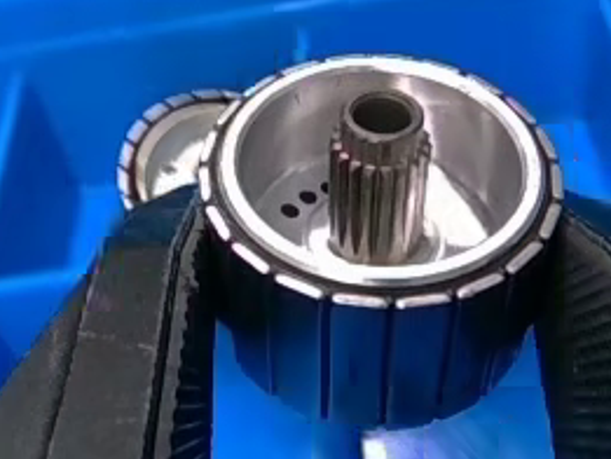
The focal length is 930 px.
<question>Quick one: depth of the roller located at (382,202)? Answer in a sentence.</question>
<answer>Relative to the camera, the roller located at (382,202) sits at a depth of 8.4 cm.</answer>
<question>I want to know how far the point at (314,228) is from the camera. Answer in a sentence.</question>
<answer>From the lens, the point at (314,228) is about 9.1 cm away.</answer>
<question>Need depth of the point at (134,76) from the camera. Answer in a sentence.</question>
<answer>The distance between the lens and the point at (134,76) is 17.0 cm.</answer>
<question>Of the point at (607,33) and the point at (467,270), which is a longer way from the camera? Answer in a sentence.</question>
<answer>Between the point at (607,33) and the point at (467,270), the one lying at greater depth is the point at (607,33).</answer>
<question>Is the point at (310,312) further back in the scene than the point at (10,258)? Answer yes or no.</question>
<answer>No</answer>
